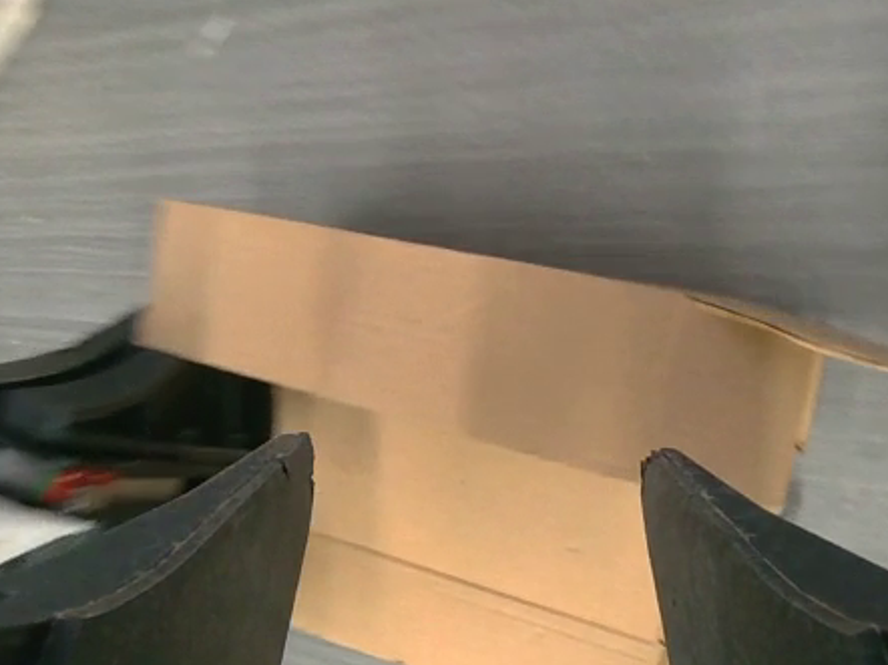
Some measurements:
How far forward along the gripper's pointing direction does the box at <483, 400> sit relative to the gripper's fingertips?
The box at <483, 400> is 48 mm ahead.
